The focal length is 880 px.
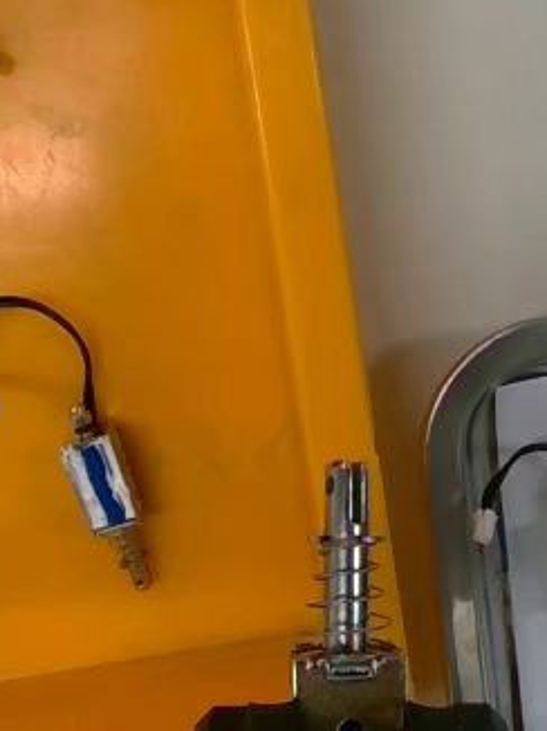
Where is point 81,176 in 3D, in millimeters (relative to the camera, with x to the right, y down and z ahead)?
(-56, -56, 263)

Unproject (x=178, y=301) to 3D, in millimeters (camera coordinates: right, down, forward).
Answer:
(-28, -20, 270)

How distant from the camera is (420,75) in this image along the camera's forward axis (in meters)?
0.26

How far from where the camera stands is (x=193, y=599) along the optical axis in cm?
28.9

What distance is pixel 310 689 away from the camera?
104 mm

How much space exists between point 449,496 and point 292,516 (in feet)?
0.18

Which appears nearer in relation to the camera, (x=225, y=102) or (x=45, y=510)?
(x=225, y=102)

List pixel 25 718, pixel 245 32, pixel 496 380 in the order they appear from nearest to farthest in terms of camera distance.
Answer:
pixel 245 32
pixel 496 380
pixel 25 718

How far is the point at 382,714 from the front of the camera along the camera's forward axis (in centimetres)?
10.3

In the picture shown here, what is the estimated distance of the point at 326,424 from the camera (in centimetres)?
21.0

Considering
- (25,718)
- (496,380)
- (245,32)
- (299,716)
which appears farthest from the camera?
(25,718)

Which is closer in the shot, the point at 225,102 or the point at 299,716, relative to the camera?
the point at 299,716

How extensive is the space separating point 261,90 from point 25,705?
0.660ft

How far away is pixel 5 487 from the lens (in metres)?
0.28

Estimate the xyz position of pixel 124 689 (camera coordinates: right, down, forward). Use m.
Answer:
(-0.045, 0.099, 0.281)

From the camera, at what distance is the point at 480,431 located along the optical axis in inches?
10.69

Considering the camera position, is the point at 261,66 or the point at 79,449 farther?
the point at 79,449

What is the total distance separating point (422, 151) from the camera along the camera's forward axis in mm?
263

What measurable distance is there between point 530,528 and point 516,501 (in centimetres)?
1.0

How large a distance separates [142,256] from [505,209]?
112mm

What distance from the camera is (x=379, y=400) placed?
0.28m

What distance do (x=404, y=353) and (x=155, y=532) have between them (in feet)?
0.32

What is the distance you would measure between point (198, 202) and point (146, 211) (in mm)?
15
